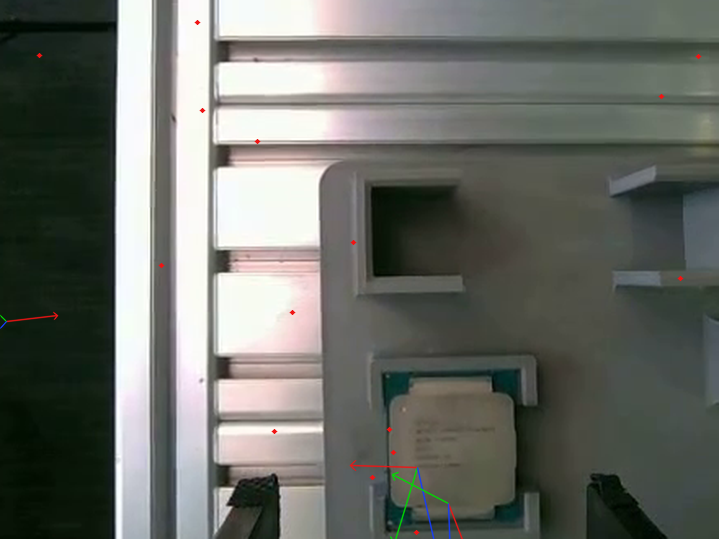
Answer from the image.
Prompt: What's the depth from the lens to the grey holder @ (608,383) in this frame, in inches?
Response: 9.3 inches

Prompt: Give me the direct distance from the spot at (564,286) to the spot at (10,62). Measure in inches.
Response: 46.1 inches

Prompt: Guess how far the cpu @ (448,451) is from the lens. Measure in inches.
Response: 8.8 inches

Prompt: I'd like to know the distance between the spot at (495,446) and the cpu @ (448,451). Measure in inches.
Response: 0.6 inches

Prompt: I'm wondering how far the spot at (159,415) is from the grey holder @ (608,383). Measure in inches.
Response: 6.6 inches

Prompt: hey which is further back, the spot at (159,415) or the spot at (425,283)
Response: the spot at (159,415)

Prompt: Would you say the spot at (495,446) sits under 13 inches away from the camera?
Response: yes

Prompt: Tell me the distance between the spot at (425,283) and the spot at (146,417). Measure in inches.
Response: 4.8 inches

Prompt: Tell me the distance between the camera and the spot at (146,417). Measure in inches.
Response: 9.8 inches

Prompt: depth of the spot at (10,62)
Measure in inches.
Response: 44.2 inches

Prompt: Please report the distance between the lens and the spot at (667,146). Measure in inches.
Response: 9.5 inches

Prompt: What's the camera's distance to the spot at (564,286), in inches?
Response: 9.3 inches

